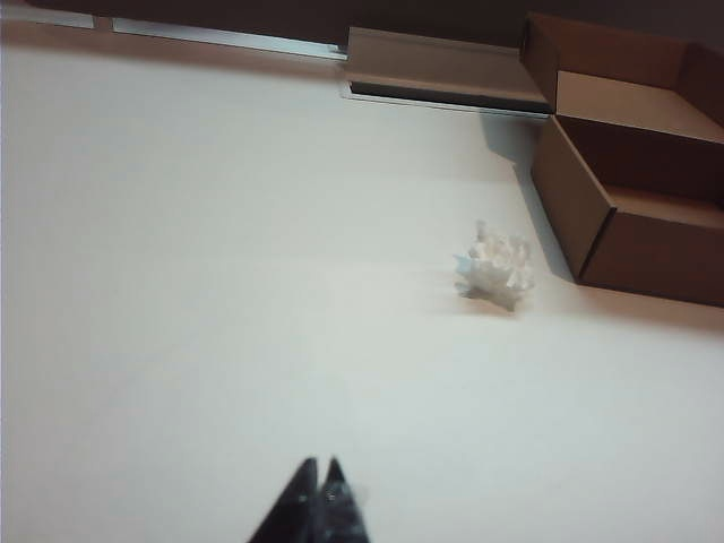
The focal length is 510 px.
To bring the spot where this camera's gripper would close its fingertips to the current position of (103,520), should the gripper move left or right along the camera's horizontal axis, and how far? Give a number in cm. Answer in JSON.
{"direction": "left", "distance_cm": 9.4}

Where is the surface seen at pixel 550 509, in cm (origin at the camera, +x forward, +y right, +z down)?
(22.9, 7.9, 10.5)

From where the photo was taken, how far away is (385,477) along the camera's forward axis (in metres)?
0.229

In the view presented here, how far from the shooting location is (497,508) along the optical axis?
22.6cm

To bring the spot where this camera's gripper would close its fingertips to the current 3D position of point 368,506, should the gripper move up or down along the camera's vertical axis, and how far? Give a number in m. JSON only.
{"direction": "down", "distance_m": 0.061}

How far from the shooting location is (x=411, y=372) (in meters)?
0.281

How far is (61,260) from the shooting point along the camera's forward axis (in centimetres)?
31.3

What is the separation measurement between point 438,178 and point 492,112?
0.742ft

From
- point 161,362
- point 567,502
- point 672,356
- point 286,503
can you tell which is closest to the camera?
point 286,503

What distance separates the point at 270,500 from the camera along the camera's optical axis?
214 millimetres

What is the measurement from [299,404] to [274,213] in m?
0.179

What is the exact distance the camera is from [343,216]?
1.311 feet

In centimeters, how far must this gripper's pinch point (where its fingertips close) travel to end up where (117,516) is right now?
14.9

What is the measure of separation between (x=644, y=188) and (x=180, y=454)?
49.1cm

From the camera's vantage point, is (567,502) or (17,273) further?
(17,273)

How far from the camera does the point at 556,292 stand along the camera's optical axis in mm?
362

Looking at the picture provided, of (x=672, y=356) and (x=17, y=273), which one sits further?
(x=672, y=356)

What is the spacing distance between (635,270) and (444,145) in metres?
0.249

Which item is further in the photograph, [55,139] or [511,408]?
[55,139]

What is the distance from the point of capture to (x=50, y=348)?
259 mm

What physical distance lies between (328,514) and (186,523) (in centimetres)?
15.0

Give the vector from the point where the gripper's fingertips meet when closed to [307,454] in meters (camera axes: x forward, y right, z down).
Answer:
(0.138, -0.020, 0.044)

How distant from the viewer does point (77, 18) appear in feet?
2.194

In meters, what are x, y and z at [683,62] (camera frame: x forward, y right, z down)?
(0.621, 0.377, -0.254)

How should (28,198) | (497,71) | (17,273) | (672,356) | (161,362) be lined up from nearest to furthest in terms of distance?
(161,362)
(17,273)
(672,356)
(28,198)
(497,71)

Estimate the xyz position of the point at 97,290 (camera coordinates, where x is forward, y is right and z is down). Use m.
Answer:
(0.296, -0.157, 0.010)

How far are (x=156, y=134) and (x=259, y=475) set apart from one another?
0.354m
